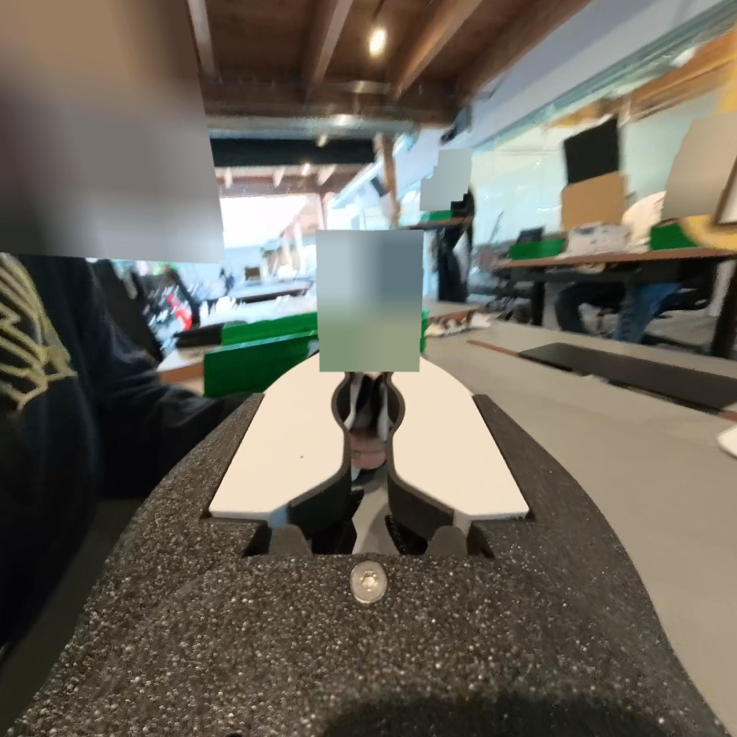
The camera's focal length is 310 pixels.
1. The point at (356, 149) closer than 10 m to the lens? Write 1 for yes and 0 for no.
1
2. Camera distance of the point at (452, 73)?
4.53 m
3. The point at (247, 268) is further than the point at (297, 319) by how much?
3.87 m
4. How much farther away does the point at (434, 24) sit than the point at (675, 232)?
2.00 m
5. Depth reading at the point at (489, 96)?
4.53 m
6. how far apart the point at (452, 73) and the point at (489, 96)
0.64 m
